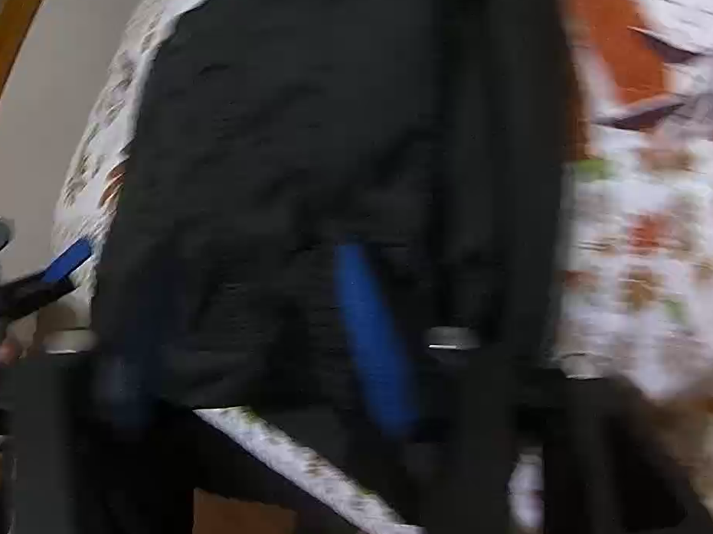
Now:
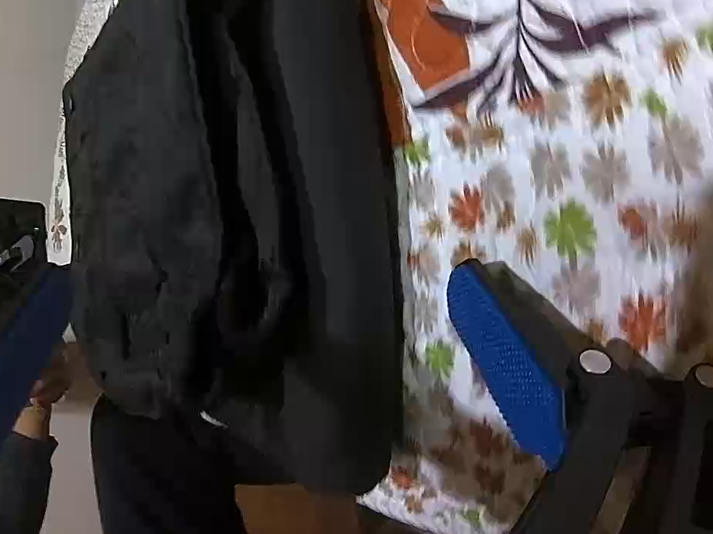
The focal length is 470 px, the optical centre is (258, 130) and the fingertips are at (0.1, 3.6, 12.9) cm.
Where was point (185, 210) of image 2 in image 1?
[384, 171]
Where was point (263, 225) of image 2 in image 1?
[475, 207]
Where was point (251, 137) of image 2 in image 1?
[477, 108]
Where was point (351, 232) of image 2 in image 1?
[536, 236]
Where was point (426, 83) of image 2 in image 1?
[620, 101]
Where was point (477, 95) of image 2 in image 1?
[670, 121]
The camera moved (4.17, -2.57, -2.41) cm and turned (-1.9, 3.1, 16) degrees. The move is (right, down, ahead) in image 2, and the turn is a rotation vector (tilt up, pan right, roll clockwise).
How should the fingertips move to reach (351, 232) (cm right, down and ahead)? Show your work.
Match in image 1: (536, 236)
Lens distortion: too large to triangulate
Estimated depth: about 13.4 cm
Right of the camera = (x - centre x) * depth / focal length = (351 - 258) * 13.4 / 470 = 2.7 cm
Down from the camera = (y - centre y) * depth / focal length = (232 - 130) * 13.4 / 470 = 2.9 cm
Offset = (right, down, depth) - fingertips = (2.7, 2.9, 13.4) - (0.1, 3.6, 12.9) = (2.6, -0.7, 0.5) cm
If I closed now, would that point be between the fingertips? maybe
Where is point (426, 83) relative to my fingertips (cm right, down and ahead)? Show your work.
Match in image 1: (620, 101)
Lens distortion: too large to triangulate
Estimated depth: about 13.5 cm
Right of the camera: about 5.1 cm
Down from the camera: about -1.4 cm
Offset = (right, down, depth) - fingertips = (5.1, -1.4, 13.5) - (0.1, 3.6, 12.9) = (5.0, -5.0, 0.6) cm
If I closed now, would that point be between the fingertips? no
